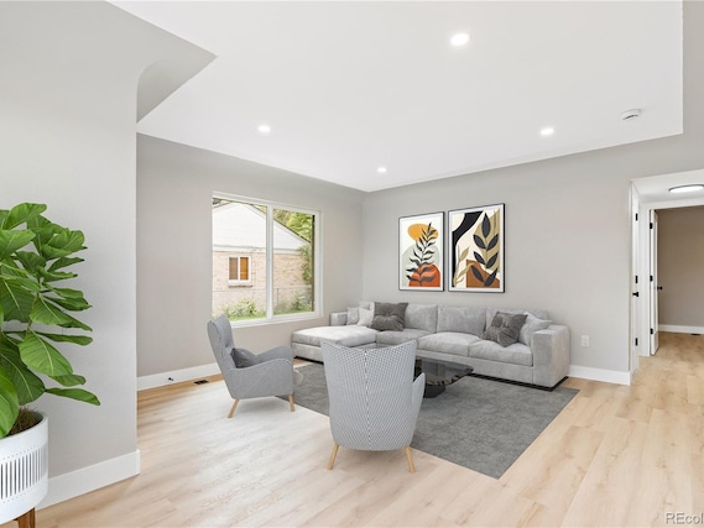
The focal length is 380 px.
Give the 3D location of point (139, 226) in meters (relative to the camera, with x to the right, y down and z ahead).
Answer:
(-2.39, -0.42, 4.22)

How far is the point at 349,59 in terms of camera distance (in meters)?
2.60

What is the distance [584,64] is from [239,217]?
427 cm

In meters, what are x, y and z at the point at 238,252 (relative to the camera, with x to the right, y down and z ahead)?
(-1.61, -0.16, 5.32)

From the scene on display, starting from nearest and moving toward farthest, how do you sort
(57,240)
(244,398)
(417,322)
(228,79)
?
(57,240), (228,79), (244,398), (417,322)

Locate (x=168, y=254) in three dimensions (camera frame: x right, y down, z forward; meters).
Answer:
(-2.18, -0.12, 4.47)

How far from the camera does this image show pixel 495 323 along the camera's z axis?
4.93m

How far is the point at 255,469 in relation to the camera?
99.5 inches

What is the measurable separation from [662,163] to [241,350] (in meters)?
5.04

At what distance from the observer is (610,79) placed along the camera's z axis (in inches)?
113

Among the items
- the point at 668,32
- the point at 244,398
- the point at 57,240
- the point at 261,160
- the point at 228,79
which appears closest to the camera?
the point at 57,240

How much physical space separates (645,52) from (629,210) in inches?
99.1

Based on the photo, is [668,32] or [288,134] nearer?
[668,32]

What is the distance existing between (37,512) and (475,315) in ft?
15.9

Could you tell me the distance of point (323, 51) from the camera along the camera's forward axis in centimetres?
250

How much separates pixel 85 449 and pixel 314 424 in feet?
5.45

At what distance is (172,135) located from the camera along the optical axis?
4.07 meters

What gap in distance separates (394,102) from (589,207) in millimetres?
3075

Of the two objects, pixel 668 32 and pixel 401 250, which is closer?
pixel 668 32

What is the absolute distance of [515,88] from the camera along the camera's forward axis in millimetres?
3006

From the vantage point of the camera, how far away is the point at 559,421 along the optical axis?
3.36 metres

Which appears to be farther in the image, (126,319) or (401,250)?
(401,250)

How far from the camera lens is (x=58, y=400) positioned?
2.12 metres
